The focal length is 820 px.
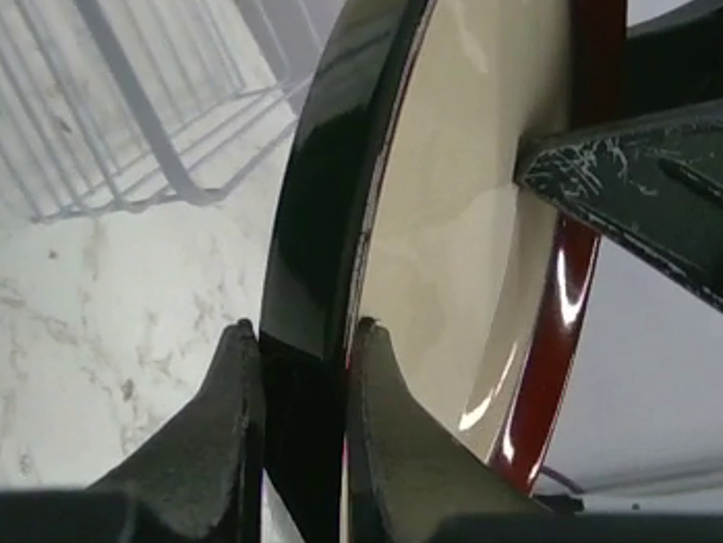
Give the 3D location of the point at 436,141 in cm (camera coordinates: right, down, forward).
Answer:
(1.7, -3.1, 19.2)

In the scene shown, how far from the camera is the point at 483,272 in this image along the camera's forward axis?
24.0 cm

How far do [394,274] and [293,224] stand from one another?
0.072 meters

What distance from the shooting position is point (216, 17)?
2.082ft

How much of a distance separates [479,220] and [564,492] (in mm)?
810

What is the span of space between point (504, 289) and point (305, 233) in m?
0.148

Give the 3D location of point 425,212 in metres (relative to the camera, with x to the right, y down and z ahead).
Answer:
(0.015, -0.014, 0.196)

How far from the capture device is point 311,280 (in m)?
0.116

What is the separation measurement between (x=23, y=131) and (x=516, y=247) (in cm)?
28.4

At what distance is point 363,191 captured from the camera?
0.109 metres

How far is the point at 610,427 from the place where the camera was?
913mm

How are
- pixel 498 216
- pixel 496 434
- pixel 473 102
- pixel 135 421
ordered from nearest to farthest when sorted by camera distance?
pixel 473 102 < pixel 498 216 < pixel 496 434 < pixel 135 421

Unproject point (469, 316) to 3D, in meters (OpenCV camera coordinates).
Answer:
(0.031, 0.013, 0.240)

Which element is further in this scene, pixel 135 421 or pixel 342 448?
pixel 135 421

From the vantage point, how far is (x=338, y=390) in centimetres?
11.5

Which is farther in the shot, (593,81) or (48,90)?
(48,90)

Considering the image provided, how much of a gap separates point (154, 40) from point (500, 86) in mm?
395

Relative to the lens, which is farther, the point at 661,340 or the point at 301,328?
the point at 661,340

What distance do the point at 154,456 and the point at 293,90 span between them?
65.1cm

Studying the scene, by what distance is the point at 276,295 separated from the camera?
12.4cm

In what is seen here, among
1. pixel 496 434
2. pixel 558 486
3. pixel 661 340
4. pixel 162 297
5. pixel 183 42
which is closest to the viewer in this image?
pixel 496 434

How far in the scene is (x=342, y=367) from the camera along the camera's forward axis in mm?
116

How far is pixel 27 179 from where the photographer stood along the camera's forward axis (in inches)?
16.10
